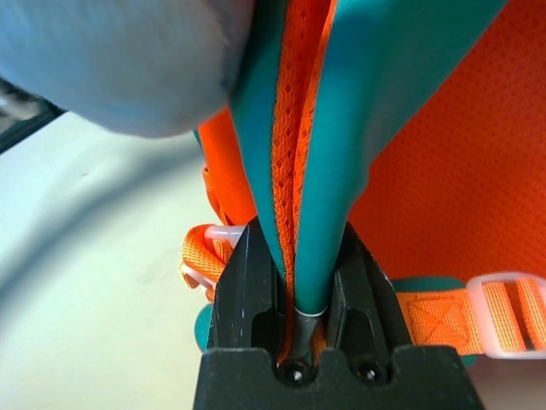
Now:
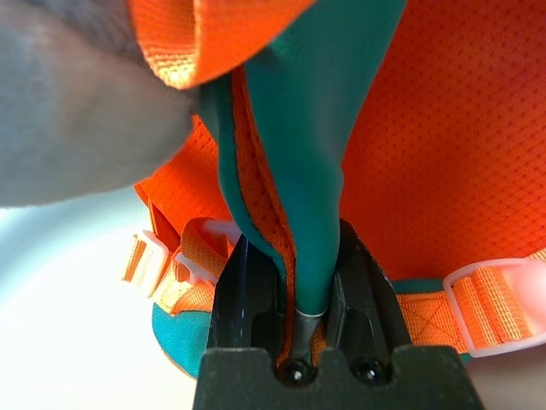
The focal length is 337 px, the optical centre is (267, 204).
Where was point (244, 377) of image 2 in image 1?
on the gripper
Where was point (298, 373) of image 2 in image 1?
on the gripper
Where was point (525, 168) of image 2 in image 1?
out of view
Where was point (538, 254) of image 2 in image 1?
out of view
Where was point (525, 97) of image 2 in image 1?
out of view
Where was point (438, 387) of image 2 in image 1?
on the gripper
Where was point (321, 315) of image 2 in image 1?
on the gripper
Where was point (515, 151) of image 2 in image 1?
out of view
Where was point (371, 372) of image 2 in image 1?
on the gripper
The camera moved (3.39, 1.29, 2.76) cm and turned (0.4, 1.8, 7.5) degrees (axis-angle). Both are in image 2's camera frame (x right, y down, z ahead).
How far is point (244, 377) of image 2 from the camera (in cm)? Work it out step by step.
Same point in image 1: it moves with the camera, so can't triangulate
Depth by eye ≈ 5.9 cm
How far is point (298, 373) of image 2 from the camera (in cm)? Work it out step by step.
Same point in image 1: it moves with the camera, so can't triangulate
Depth by eye ≈ 6.3 cm
